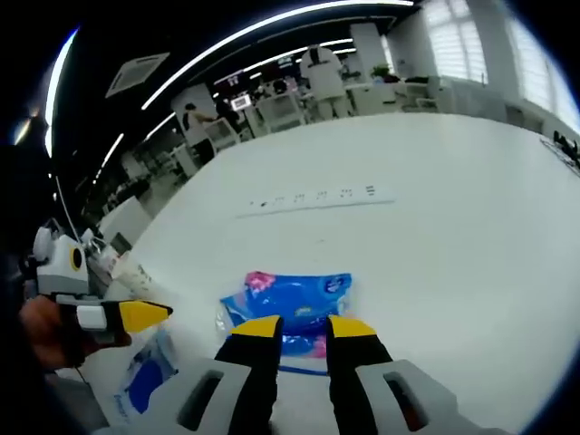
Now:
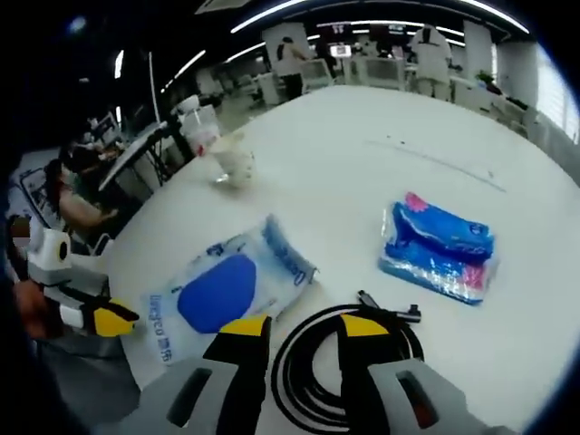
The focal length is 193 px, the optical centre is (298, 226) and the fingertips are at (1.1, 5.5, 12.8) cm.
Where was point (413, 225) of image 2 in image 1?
[244, 316]
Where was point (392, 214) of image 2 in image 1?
[226, 309]
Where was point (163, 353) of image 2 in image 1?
out of view
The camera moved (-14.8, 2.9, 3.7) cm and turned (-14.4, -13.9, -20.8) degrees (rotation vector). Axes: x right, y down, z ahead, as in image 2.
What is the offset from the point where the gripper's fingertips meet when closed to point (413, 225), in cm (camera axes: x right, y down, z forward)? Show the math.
In image 1: (244, 316)
Lens distortion: too large to triangulate
Estimated depth ≈ 17.0 cm
Right of the camera ≈ 11.6 cm
Down from the camera ≈ -0.1 cm
Offset = (right, down, depth) - fingertips = (11.6, -0.1, 17.0) - (1.1, 5.5, 12.8) = (10.5, -5.6, 4.2) cm
Between the fingers? no
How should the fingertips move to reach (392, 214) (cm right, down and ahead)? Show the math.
In image 1: (226, 309)
Lens distortion: too large to triangulate
Estimated depth ≈ 18.3 cm
Right of the camera ≈ 9.8 cm
Down from the camera ≈ -1.3 cm
Offset = (right, down, depth) - fingertips = (9.8, -1.3, 18.3) - (1.1, 5.5, 12.8) = (8.7, -6.8, 5.5) cm
Between the fingers? no
